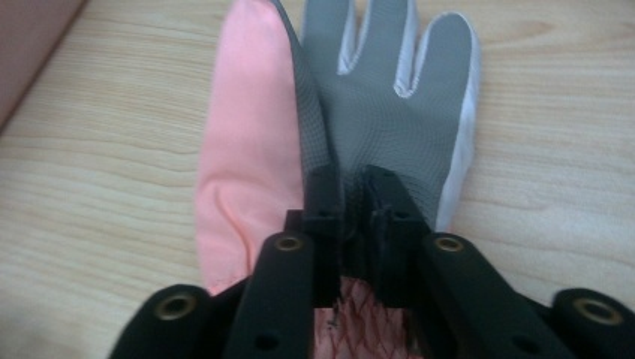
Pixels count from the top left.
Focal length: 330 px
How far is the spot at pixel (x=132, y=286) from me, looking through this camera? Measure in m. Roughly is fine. Approximately 0.15 m.
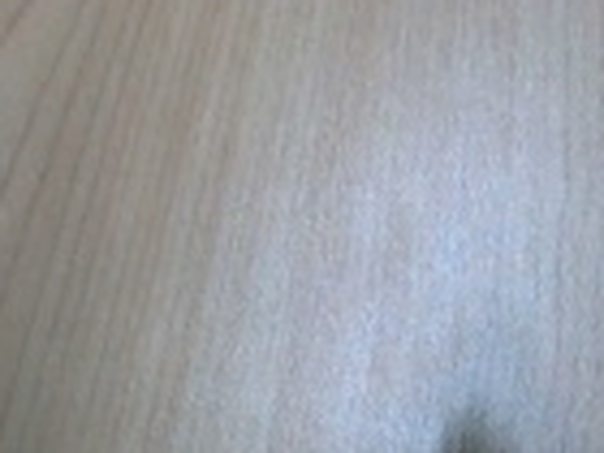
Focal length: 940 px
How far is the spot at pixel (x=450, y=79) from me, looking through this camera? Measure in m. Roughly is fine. Approximately 0.14 m.
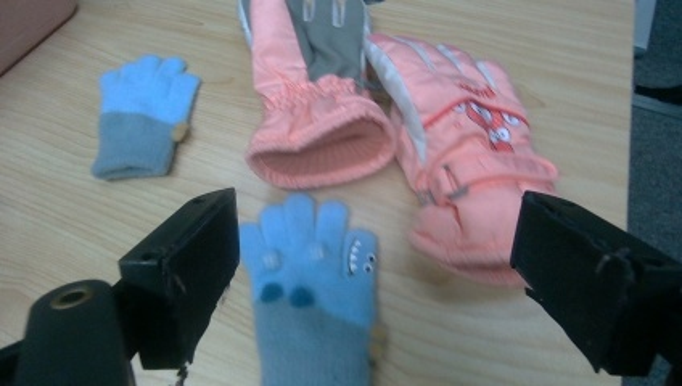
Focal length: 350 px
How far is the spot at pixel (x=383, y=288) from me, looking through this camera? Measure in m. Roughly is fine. Approximately 0.21 m.
